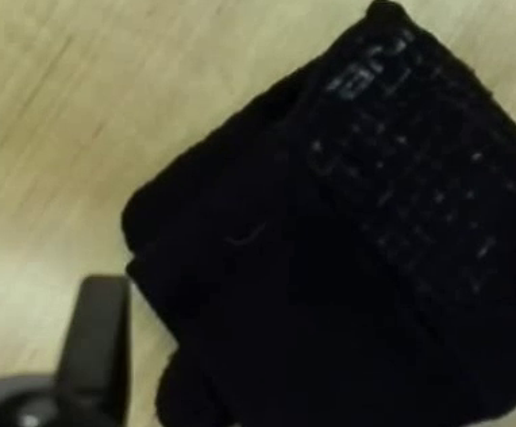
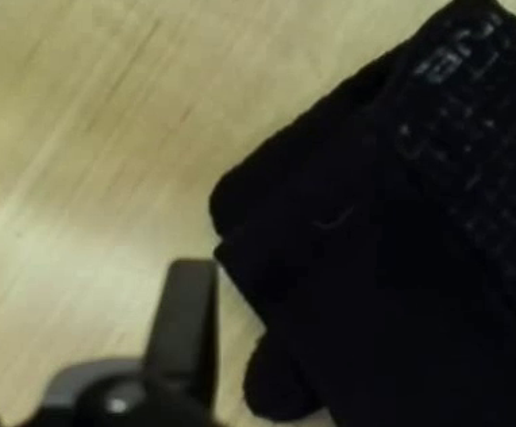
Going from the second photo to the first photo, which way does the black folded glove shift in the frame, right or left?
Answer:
Left.
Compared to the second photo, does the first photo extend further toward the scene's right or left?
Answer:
Right.
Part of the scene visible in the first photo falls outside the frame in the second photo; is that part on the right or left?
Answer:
Right.
